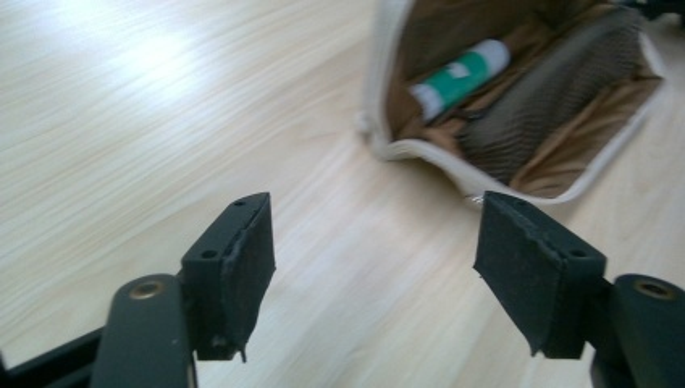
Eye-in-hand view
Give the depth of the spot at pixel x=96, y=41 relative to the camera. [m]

Around 0.261m.

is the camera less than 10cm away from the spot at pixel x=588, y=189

No.

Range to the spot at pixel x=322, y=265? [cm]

Maybe 17.5cm.

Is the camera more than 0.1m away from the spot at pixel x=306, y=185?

Yes.

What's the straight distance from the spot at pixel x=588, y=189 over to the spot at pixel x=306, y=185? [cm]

Around 17.3cm.

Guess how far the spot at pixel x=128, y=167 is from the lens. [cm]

It's about 20.0cm away.

